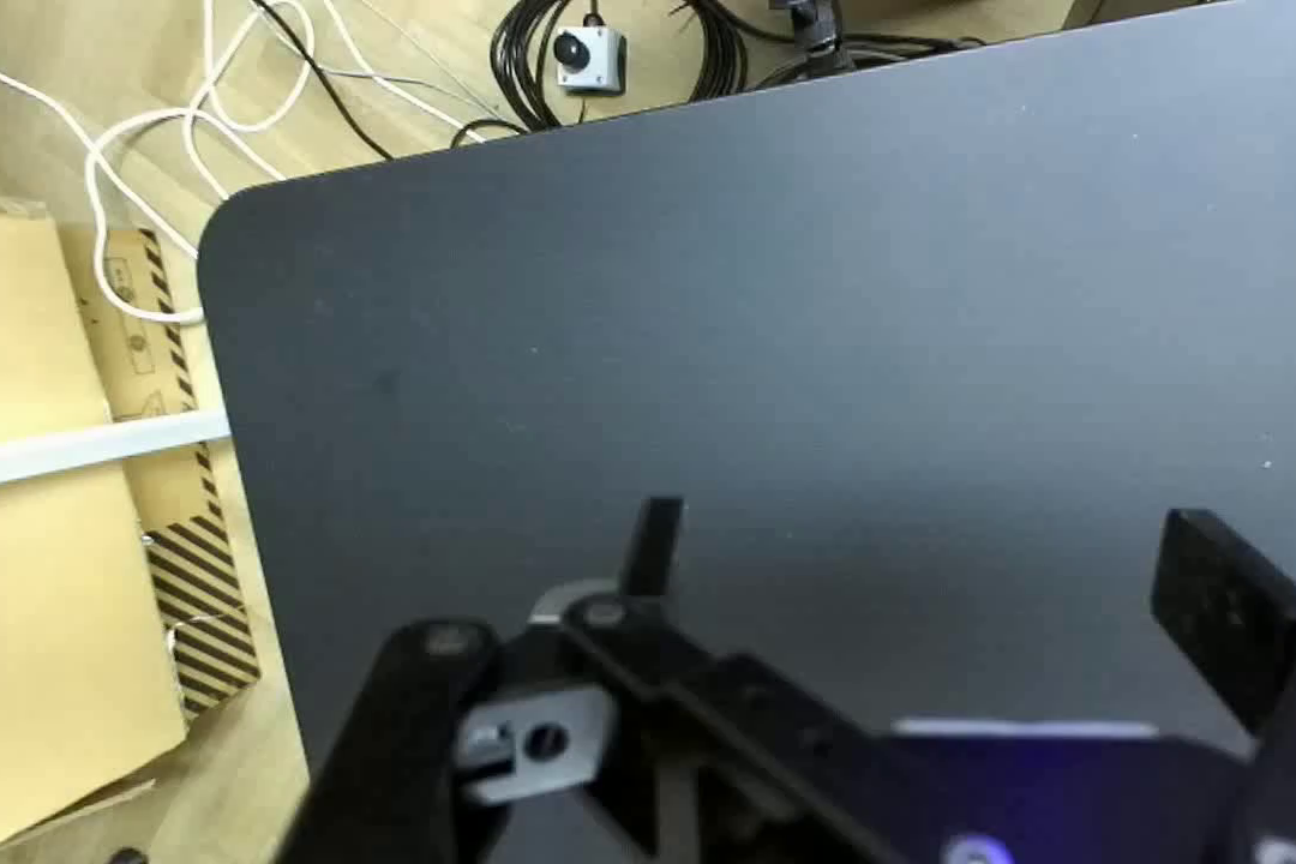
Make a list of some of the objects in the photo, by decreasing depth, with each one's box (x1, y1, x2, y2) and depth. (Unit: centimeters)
1. black cable: [490, 0, 568, 131]; 125.3 cm
2. black cable: [683, 0, 749, 102]; 117.8 cm

